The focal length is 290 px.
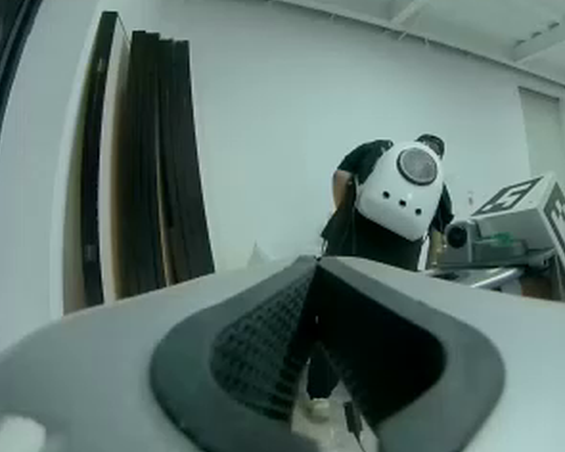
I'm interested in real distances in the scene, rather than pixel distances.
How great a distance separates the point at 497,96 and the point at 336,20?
2193mm

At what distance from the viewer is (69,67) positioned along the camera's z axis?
0.766m

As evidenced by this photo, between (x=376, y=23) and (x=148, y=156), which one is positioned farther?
(x=376, y=23)

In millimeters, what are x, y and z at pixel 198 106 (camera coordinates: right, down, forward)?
(-623, -821, 1911)

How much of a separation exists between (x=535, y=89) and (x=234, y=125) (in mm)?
4096

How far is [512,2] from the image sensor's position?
1640mm

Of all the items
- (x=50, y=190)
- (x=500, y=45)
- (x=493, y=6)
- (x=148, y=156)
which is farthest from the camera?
(x=500, y=45)

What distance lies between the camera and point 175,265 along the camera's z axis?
109.1 centimetres

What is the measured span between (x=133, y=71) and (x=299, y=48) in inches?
60.59

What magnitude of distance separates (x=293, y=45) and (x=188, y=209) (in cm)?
172.3

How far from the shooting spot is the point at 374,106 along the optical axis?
2225 millimetres

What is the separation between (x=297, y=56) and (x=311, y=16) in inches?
17.40

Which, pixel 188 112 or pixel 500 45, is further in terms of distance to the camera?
pixel 500 45

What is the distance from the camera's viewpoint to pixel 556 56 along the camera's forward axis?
2.317 meters

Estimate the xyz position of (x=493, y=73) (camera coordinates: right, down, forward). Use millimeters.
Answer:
(2547, -1640, 2585)

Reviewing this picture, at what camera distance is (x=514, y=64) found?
8.191 ft

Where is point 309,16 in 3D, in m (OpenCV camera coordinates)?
(0.209, -1.756, 1.997)

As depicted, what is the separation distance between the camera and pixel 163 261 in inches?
42.78

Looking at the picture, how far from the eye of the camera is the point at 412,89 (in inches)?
90.66

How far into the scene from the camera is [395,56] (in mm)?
2234

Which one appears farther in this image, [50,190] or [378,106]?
[378,106]

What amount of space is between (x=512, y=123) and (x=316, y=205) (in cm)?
272.0

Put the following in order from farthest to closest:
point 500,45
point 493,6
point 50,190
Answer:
point 500,45
point 493,6
point 50,190
